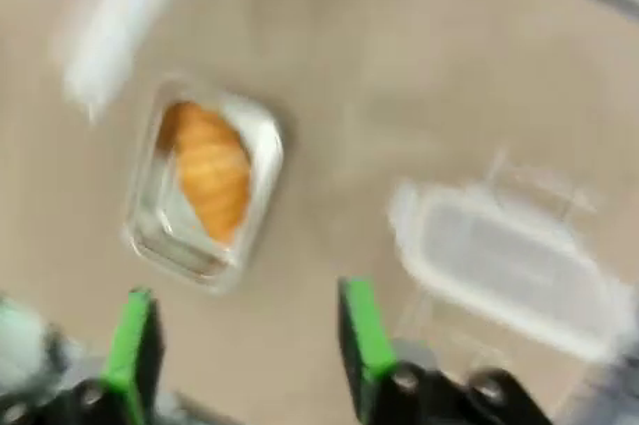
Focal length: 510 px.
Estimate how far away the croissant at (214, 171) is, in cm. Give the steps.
Real size ≈ 13.3 cm
Edge pixels: (207, 110), (223, 243)
Size in the image = √((223 - 207)² + (243 - 110)²) = 134 px
Distance = focal length · real size / size in the image = 510 · 13.3 / 134 = 50.6 cm
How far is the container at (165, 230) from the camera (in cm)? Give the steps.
Real size ≈ 19.5 cm
Edge pixels: (173, 272), (230, 94)
Size in the image = √((230 - 173)² + (272 - 94)²) = 187 px
Distance = focal length · real size / size in the image = 510 · 19.5 / 187 = 53.2 cm
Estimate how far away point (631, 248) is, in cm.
39.7
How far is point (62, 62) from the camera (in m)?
0.551
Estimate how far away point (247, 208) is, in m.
0.495
